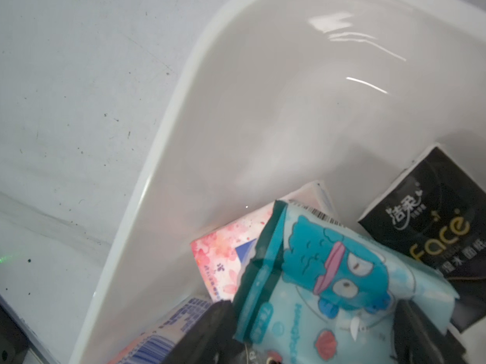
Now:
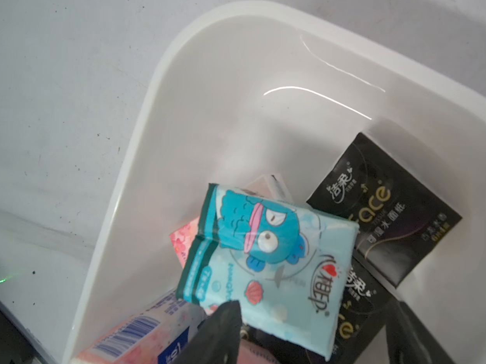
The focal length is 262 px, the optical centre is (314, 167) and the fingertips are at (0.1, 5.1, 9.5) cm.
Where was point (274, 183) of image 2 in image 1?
[322, 195]
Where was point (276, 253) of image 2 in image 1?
[353, 301]
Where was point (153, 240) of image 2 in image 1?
[172, 247]
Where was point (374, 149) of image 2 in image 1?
[453, 169]
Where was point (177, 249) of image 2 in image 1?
[199, 261]
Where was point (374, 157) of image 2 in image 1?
[451, 179]
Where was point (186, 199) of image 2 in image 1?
[210, 202]
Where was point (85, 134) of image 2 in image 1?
[90, 113]
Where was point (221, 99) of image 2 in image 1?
[264, 88]
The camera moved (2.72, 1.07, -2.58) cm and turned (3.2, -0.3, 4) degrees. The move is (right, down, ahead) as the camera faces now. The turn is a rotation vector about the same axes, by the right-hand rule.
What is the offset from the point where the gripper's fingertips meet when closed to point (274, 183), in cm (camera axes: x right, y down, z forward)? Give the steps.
In image 1: (322, 195)
Lens distortion: small
Corrected for the turn = (322, 195) rotated by (-3.2, 0.3, -4) degrees = (326, 209)
Parallax in x = 326 - 274 = 52 px
Pixels from centre = 326 - 314 = 12 px
Depth = (focal length × move right - pixels from centre × move ahead) / parallax = (262 × 2.72 - 12 × (-2.58)) / 52 = (712.64 - (-30.96)) / 52 = 743.6 / 52 = 14.3 cm
Right of the camera = (x - centre x) × depth / focal length = (274 - 314) × 14.3 / 262 = -2.2 cm
Down from the camera = (y - centre y) × depth / focal length = (183 - 167) × 14.3 / 262 = 0.9 cm
From the fingertips = (right, down, depth) - fingertips = (-2.2, 0.9, 14.3) - (0.1, 5.1, 9.5) = (-2.3, -4.2, 4.8) cm
Between the fingers? no
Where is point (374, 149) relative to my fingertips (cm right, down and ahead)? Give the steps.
In image 1: (453, 169)
Lens distortion: small
Corrected for the turn = (453, 169) rotated by (-3.2, 0.3, -4) degrees = (455, 174)
Parallax in x = 455 - 374 = 81 px
Pixels from centre = 455 - 314 = 141 px
Depth = (focal length × move right - pixels from centre × move ahead) / parallax = (262 × 2.72 - 141 × (-2.58)) / 81 = (712.64 - (-363.78)) / 81 = 1076.42 / 81 = 13.3 cm
Right of the camera = (x - centre x) × depth / focal length = (374 - 314) × 13.3 / 262 = 3.0 cm
Down from the camera = (y - centre y) × depth / focal length = (149 - 167) × 13.3 / 262 = -0.9 cm
From the fingertips = (right, down, depth) - fingertips = (3.0, -0.9, 13.3) - (0.1, 5.1, 9.5) = (2.9, -6.0, 3.8) cm
Between the fingers? no
